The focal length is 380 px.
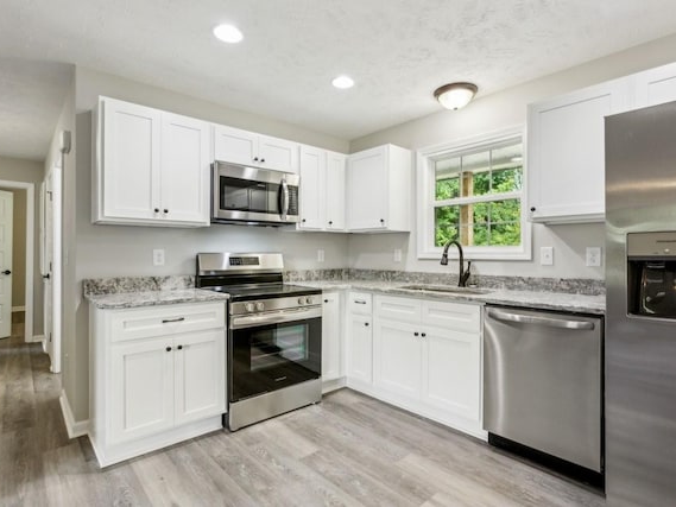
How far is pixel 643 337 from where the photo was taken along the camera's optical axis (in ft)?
5.25

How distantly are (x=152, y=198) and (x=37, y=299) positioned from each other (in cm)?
396

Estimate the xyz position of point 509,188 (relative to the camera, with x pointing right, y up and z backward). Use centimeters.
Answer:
(140, 53, -305)

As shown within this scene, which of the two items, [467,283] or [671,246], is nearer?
[671,246]

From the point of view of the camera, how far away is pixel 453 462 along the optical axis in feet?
7.13

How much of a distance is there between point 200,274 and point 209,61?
61.0 inches

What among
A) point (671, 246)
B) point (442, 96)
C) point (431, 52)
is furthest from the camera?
point (442, 96)

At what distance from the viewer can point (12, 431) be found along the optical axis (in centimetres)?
259

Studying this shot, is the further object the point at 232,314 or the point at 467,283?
the point at 467,283

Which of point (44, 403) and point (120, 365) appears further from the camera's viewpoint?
point (44, 403)

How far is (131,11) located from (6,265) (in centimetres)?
495

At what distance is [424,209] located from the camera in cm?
355

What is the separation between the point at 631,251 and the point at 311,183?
251 centimetres

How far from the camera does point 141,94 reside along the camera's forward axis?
281 cm

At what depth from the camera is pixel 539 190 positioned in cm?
238

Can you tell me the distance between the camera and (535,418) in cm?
212

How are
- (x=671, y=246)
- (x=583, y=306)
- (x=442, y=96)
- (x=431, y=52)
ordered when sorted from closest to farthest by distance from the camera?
1. (x=671, y=246)
2. (x=583, y=306)
3. (x=431, y=52)
4. (x=442, y=96)

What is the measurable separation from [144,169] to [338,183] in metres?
1.76

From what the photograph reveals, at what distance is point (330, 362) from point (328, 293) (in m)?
0.59

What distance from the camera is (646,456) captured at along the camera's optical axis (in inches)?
63.0

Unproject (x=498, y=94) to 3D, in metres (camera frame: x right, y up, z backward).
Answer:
(1.27, 1.26, -2.97)

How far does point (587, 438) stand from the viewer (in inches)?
75.4

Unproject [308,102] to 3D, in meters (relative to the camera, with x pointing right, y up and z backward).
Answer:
(-0.25, 1.28, -3.20)
